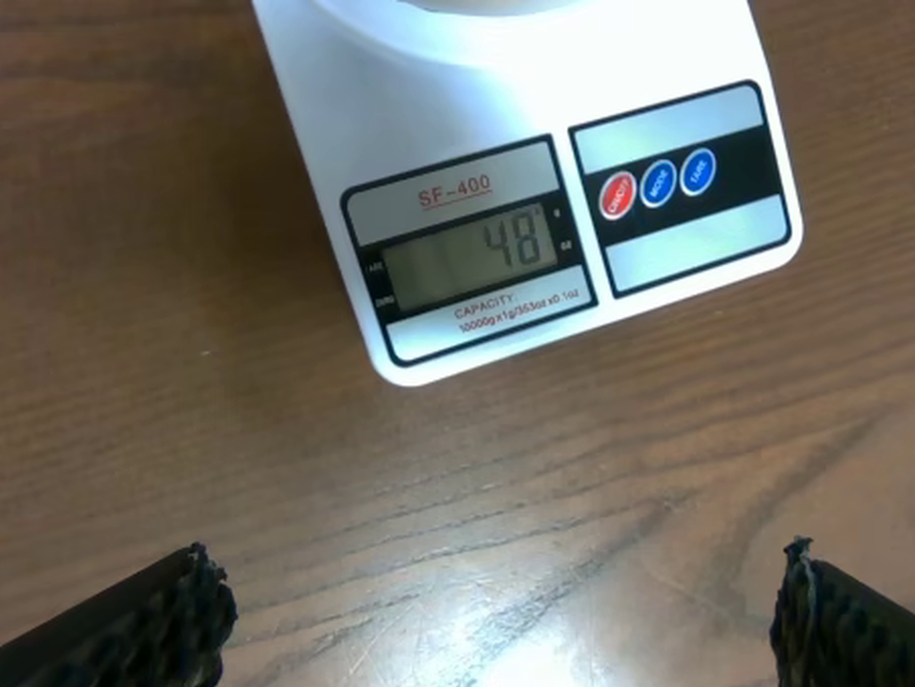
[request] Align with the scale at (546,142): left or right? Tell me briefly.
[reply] To line up with the scale at (546,142), the gripper must shift right.
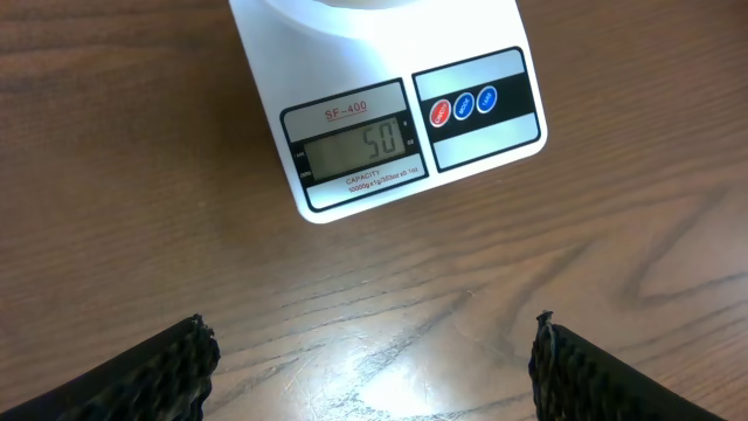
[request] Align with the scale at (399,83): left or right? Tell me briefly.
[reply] To line up with the scale at (399,83), the gripper must shift right.
